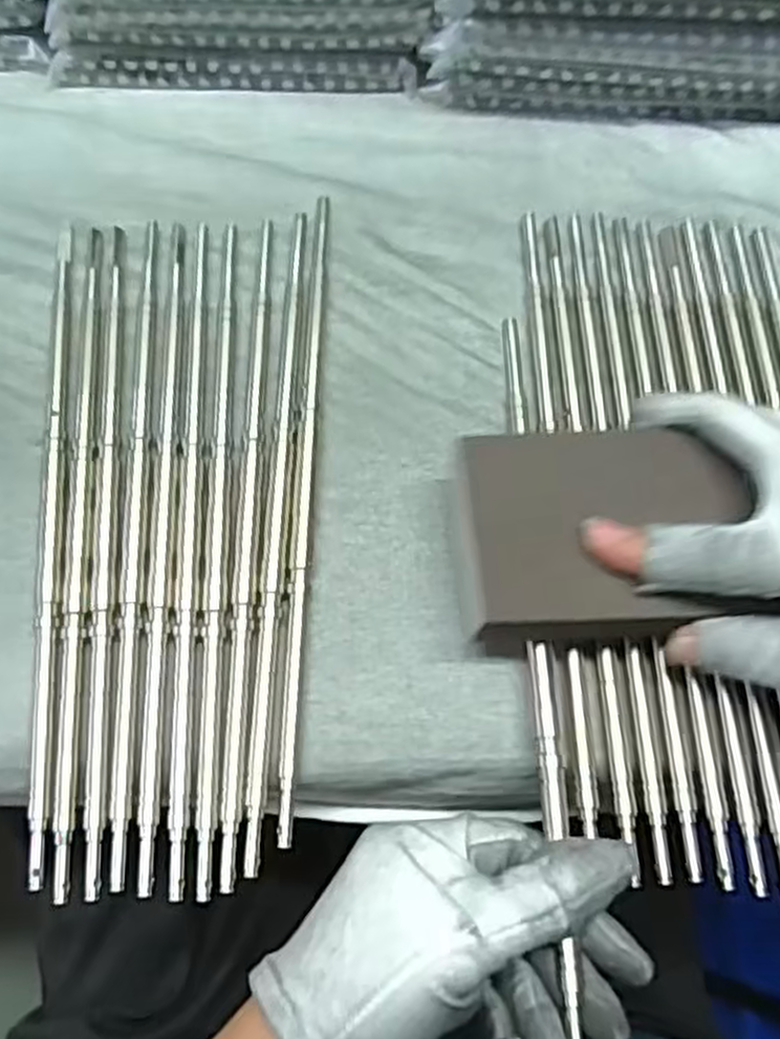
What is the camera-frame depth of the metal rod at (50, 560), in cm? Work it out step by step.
Edges: (66, 228), (34, 892)
Actual size parallel to the image plane ≈ 25.0 cm
Apparent size = sqrt((66 - 34)^2 + (892 - 228)^2) = 665 px
Focal length ≈ 820 px
Depth = focal length * actual size / apparent size = 820 * 25.0 / 665 = 30.8 cm
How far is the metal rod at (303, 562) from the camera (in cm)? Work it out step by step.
Edges: (324, 197), (281, 846)
Actual size parallel to the image plane ≈ 24.9 cm
Apparent size = sqrt((324 - 281)^2 + (846 - 197)^2) = 650 px
Depth = focal length * actual size / apparent size = 820 * 24.9 / 650 = 31.4 cm
